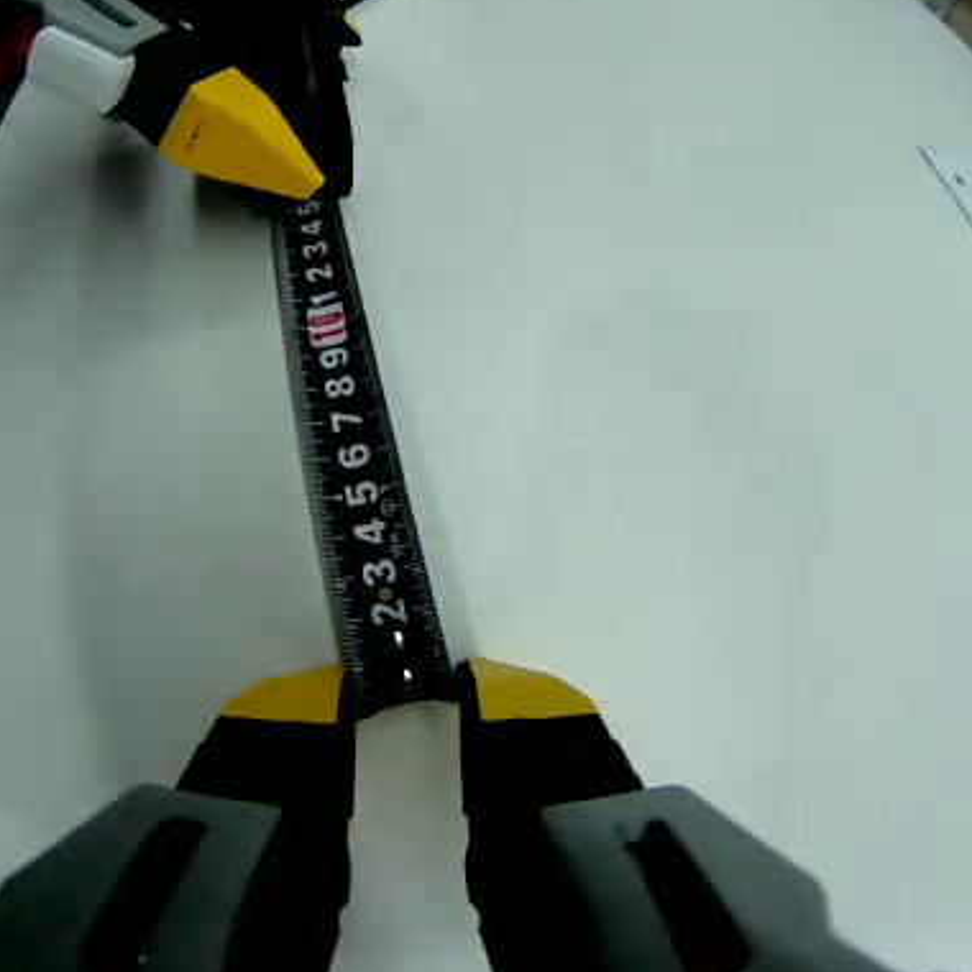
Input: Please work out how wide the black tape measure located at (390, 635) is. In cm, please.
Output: 2.3
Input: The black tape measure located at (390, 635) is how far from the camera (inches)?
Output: 4.4
